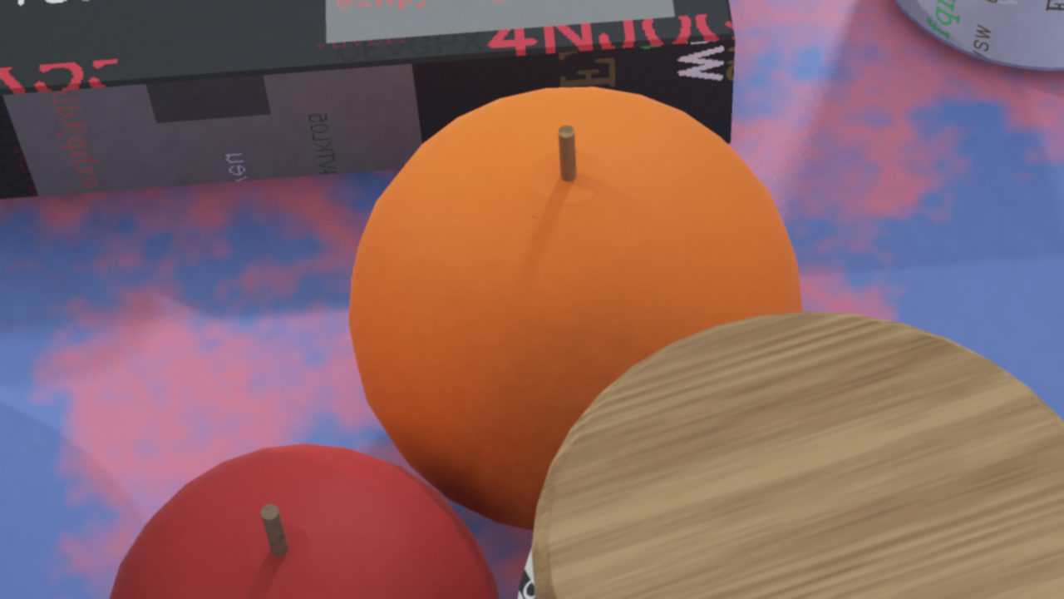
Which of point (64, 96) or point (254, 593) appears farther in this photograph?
point (64, 96)

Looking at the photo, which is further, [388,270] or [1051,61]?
[1051,61]

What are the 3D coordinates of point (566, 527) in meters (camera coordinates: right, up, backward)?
(0.004, -0.025, -0.233)

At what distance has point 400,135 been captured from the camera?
1.347 feet

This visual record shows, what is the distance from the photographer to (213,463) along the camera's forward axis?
379mm

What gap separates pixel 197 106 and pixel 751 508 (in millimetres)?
198

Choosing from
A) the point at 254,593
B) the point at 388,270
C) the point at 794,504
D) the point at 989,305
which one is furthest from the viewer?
the point at 989,305

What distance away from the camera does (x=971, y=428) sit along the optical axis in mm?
238

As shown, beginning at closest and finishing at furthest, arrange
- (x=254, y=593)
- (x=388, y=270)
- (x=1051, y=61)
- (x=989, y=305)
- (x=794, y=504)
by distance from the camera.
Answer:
1. (x=794, y=504)
2. (x=254, y=593)
3. (x=388, y=270)
4. (x=989, y=305)
5. (x=1051, y=61)

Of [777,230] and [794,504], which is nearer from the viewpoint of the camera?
[794,504]

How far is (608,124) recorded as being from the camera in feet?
1.095

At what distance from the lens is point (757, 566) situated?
229 mm

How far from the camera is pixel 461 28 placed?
399mm

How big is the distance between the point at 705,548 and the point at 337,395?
0.166m

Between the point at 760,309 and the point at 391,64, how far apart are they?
0.332 ft

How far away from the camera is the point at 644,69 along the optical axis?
400 mm

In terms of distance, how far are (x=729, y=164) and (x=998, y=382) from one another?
0.103 m

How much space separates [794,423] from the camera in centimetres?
24.0

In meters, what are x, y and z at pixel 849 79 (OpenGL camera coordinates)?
(0.064, 0.045, -0.428)

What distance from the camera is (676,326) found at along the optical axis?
31.9 centimetres

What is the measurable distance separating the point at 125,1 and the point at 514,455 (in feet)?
0.454

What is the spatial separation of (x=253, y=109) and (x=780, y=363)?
0.599 feet

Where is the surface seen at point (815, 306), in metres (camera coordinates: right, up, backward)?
(0.053, -0.001, -0.394)
